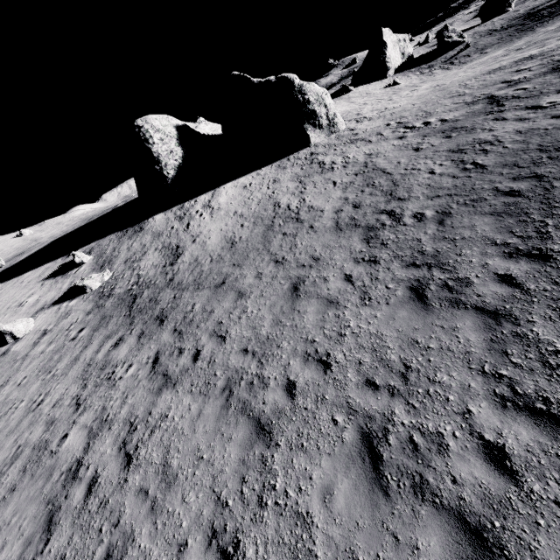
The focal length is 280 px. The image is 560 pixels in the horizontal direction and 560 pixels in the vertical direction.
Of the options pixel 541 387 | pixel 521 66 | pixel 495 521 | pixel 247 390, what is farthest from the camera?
pixel 521 66

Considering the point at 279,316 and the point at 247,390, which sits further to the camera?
the point at 279,316

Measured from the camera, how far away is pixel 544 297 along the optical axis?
19.5ft

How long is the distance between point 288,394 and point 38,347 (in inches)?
585

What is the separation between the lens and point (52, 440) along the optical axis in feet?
30.4

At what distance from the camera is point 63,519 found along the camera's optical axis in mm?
6867

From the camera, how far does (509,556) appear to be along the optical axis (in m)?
3.57

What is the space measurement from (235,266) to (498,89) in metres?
18.9

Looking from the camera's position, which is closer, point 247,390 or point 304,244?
point 247,390

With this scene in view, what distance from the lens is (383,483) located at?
4738mm

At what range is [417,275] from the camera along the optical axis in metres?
8.10

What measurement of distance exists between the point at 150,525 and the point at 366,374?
221 inches

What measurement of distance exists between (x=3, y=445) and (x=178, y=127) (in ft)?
77.9

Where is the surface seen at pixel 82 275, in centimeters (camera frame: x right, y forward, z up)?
(-1402, 1989, 34)

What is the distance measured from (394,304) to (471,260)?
2.42 meters

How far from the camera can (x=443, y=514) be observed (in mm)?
4137

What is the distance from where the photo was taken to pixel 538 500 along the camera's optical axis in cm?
383

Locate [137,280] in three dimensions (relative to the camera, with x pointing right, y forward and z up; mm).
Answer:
(-8522, 16781, -26)

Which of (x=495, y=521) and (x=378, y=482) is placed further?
(x=378, y=482)

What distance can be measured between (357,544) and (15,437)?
1229 centimetres

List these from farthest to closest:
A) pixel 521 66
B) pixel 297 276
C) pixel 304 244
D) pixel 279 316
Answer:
pixel 521 66 > pixel 304 244 > pixel 297 276 > pixel 279 316

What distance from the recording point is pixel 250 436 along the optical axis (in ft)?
21.4

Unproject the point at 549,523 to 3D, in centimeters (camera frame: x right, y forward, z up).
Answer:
(349, 364, -317)
